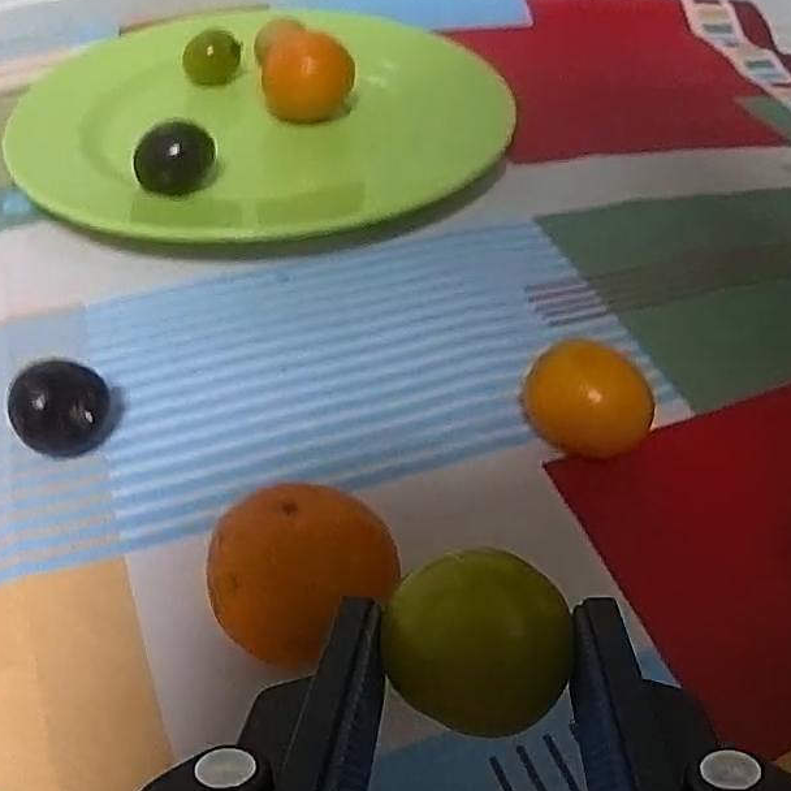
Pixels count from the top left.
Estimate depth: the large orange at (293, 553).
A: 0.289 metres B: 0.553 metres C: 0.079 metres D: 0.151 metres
D
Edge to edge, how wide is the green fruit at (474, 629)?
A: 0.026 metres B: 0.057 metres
A
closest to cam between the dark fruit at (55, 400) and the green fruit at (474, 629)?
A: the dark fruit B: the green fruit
B
